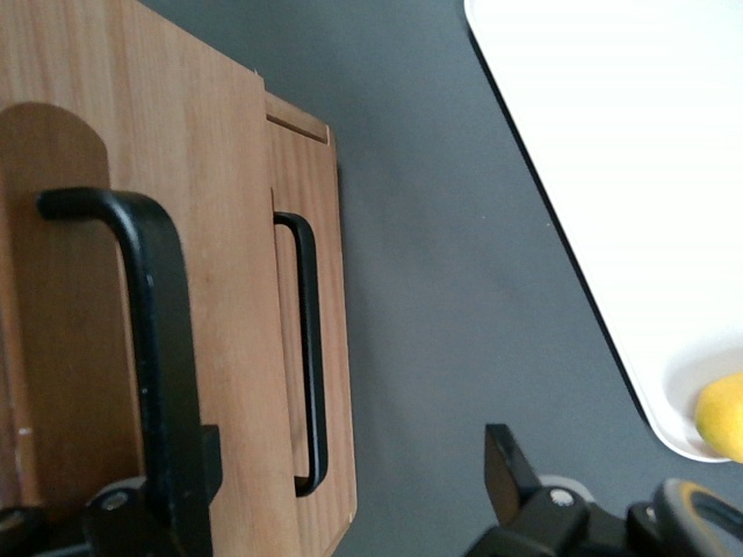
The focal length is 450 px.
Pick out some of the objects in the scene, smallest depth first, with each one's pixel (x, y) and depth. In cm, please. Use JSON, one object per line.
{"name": "wooden cabinet", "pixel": [112, 94], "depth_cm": 14.5}
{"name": "white tray", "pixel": [627, 114], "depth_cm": 30.4}

